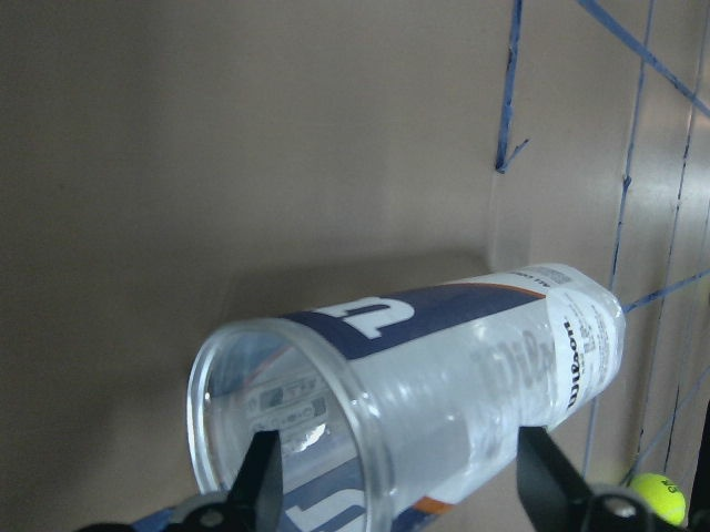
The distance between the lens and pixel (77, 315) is 0.133 m.
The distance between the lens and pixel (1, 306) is 0.120 m.
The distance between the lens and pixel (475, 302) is 0.185 m.
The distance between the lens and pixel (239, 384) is 0.170 m.
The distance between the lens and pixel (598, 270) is 0.446 m.
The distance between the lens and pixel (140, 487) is 0.154 m.
